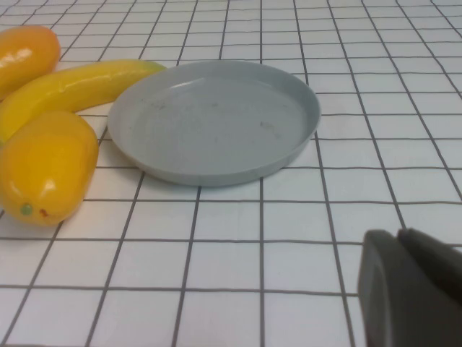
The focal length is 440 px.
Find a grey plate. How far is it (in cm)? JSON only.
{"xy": [207, 123], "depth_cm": 41.3}
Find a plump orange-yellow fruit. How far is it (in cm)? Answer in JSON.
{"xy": [48, 158], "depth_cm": 29.9}
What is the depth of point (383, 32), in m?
0.567
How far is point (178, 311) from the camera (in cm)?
26.4
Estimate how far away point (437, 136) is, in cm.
39.0
